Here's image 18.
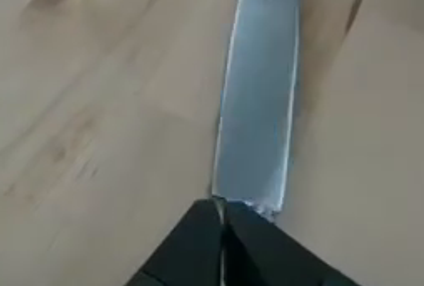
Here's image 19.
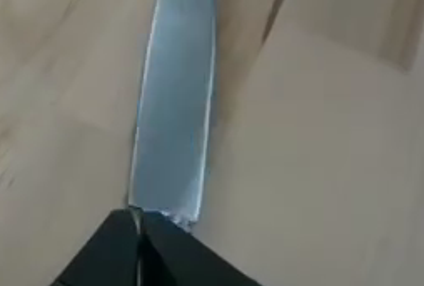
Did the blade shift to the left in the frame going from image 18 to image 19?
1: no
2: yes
2
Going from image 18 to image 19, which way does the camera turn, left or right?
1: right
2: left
1
